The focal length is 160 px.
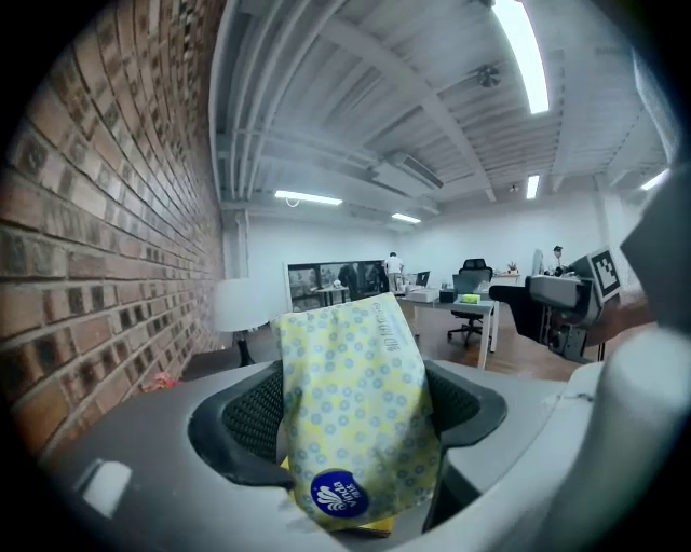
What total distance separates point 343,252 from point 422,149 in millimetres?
3175

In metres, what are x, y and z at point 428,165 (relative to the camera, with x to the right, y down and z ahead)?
(1.479, -2.105, 2.519)

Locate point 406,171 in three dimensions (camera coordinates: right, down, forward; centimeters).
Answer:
(94.3, -174.1, 232.3)

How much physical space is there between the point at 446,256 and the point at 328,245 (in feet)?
11.286

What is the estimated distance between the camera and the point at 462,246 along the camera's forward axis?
3.992 meters

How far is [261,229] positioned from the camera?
331.1 cm

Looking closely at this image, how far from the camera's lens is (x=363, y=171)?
8.430 ft

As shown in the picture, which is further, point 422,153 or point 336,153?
point 422,153

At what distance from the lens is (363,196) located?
11.815 ft

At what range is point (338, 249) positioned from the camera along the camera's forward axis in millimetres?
4517

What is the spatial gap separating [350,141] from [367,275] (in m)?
3.708

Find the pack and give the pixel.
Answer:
(351, 373)

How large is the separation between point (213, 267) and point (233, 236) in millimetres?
1731

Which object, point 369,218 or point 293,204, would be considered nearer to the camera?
point 293,204

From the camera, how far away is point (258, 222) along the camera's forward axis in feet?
10.684

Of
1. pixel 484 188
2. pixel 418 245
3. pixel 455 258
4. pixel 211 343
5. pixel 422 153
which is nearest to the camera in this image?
pixel 211 343

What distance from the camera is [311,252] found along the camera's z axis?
13.327 feet

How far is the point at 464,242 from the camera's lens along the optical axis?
12.908 feet
